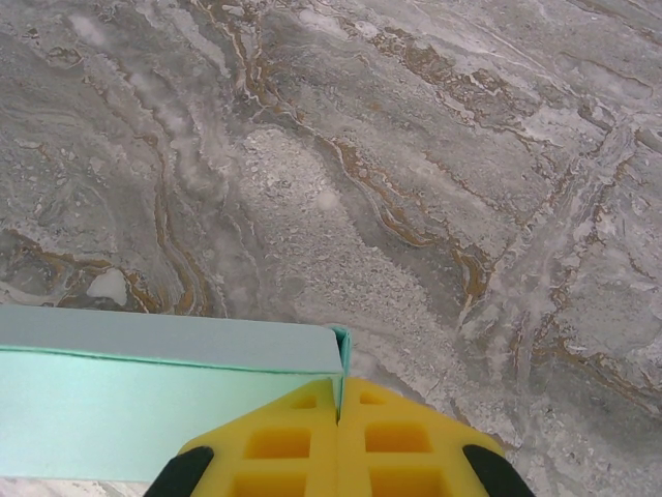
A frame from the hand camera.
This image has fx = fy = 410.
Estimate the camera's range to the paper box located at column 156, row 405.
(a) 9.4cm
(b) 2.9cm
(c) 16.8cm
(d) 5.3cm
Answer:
(a)
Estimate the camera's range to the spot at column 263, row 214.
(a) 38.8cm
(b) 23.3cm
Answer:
(b)
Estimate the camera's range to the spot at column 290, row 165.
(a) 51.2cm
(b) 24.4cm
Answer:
(b)
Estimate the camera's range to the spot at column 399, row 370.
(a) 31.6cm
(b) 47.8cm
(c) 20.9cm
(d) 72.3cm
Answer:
(c)
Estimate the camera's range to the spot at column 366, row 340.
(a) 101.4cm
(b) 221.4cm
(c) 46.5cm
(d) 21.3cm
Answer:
(d)
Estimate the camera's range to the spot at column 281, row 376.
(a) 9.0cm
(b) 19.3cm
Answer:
(a)
